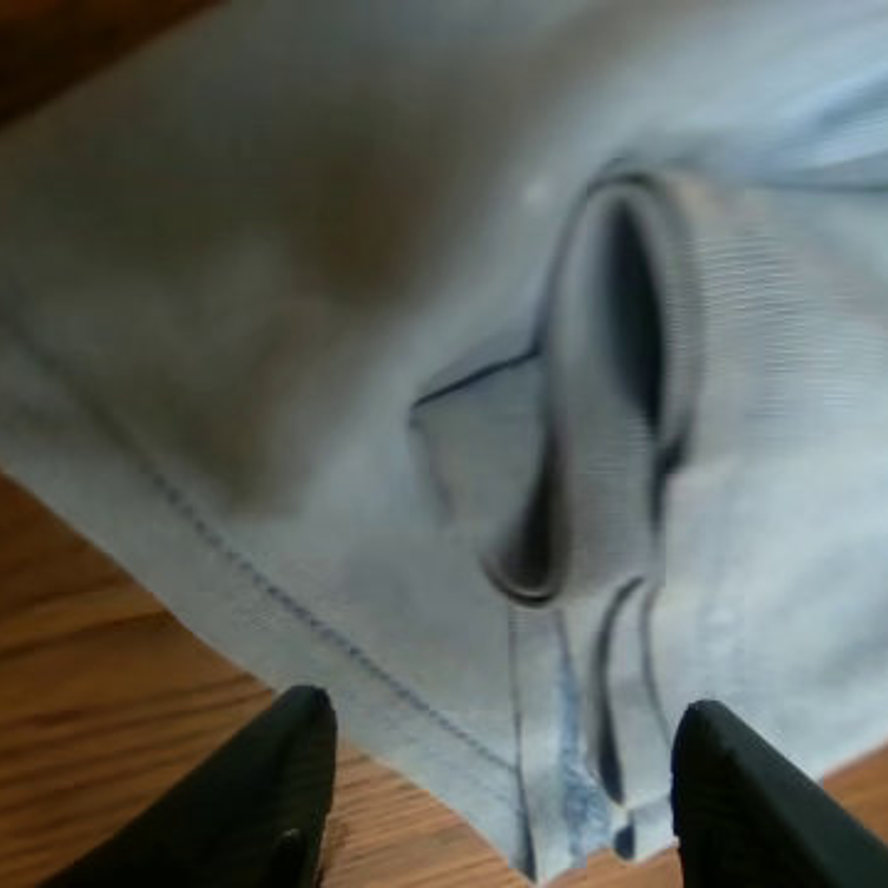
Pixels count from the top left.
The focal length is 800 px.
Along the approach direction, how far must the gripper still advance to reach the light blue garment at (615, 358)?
Around 32 millimeters.
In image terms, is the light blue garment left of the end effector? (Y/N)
N.
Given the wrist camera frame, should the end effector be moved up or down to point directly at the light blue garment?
Up.
